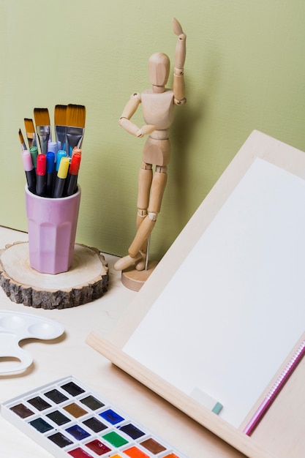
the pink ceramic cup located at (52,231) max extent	0.10 m
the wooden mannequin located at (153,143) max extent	0.32 m
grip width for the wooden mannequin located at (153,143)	0.07 m
